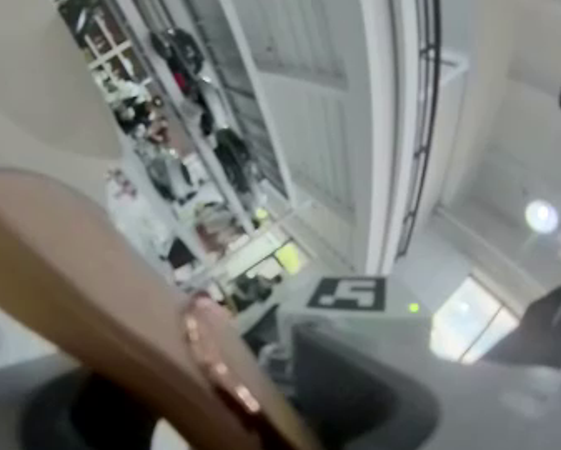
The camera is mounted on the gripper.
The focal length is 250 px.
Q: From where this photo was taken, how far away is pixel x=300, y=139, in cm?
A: About 347 centimetres.
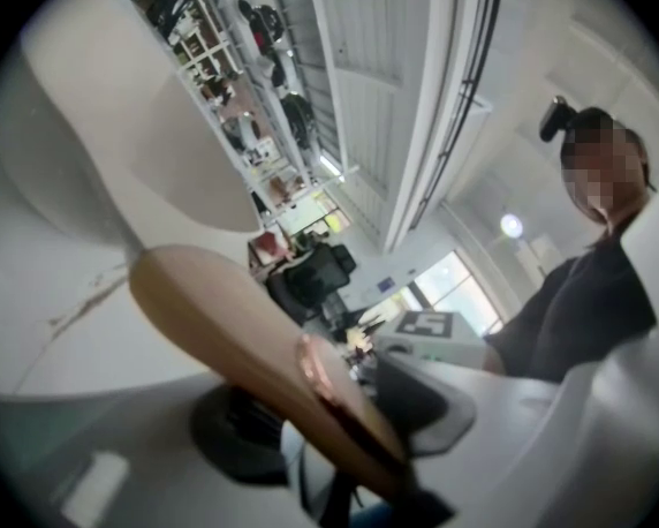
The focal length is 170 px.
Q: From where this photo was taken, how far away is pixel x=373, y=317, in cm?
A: About 417 centimetres.
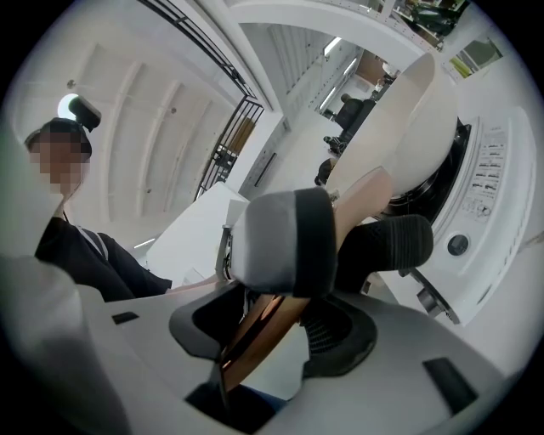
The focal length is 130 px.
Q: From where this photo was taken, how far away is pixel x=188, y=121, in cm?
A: About 368 centimetres.
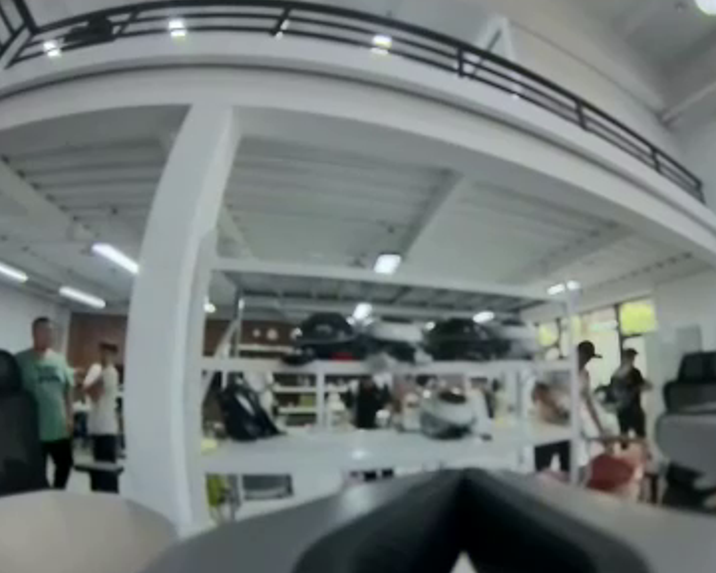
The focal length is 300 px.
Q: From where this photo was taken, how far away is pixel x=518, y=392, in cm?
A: About 170 centimetres.
